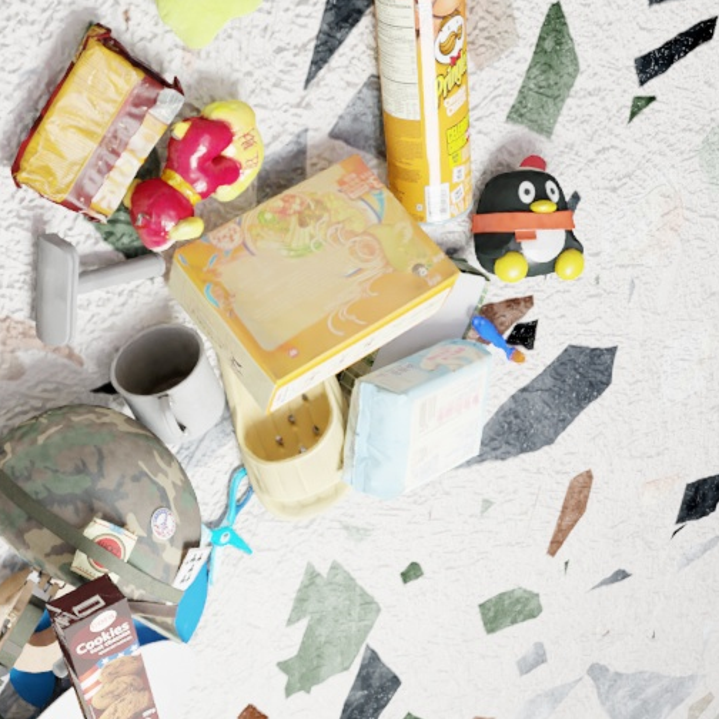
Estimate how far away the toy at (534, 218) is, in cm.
124.5
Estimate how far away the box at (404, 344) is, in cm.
127.8
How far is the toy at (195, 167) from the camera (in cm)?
104.0
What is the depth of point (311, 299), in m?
1.058
